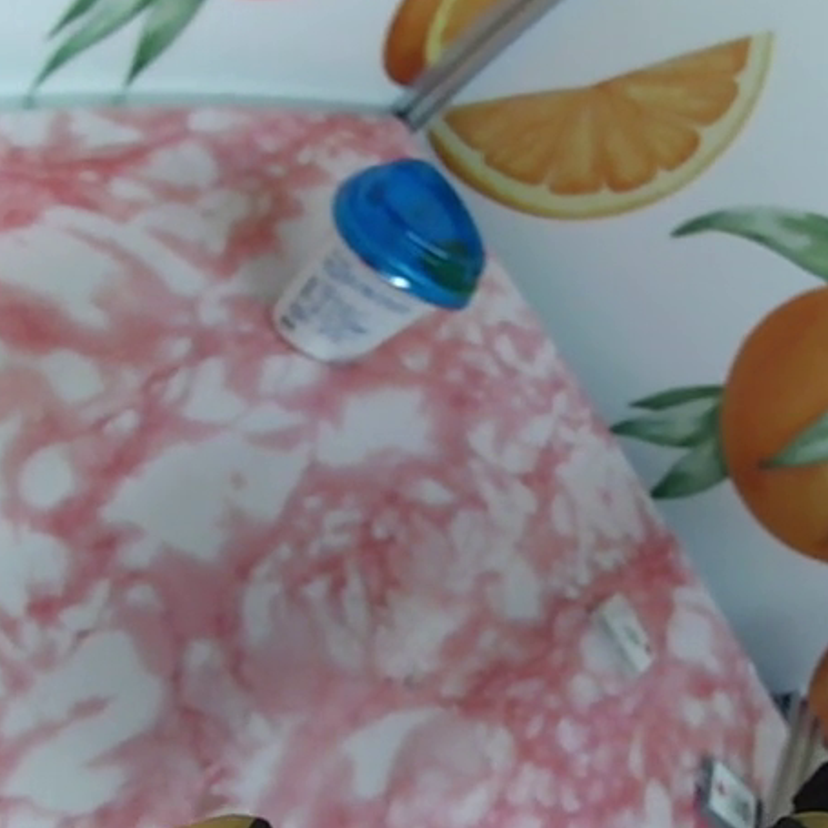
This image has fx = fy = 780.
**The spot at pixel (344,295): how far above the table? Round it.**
About 0.06 m.

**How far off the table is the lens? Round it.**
About 0.30 m.

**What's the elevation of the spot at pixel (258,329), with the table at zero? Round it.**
About 0.00 m.

